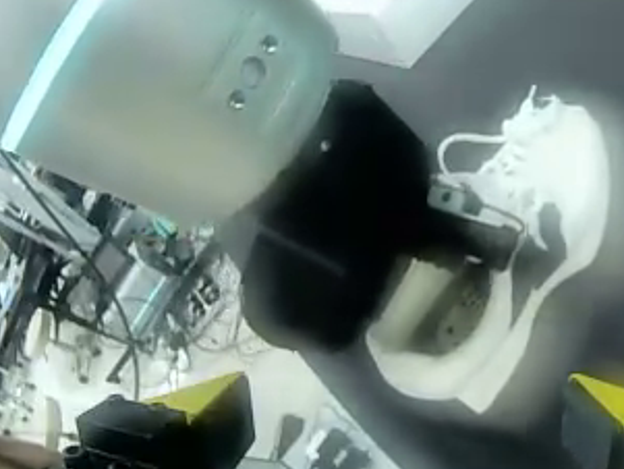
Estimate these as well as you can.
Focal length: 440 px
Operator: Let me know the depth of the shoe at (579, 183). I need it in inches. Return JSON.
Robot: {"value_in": 11.5}
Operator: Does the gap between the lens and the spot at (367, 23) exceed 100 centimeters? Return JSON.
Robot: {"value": false}
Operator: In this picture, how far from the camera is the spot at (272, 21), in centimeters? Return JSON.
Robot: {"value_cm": 10.8}
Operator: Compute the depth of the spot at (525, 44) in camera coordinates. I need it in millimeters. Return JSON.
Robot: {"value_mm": 461}
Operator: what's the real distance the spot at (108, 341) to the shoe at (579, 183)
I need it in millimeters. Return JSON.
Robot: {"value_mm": 2787}
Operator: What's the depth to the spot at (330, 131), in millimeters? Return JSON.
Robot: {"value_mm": 153}
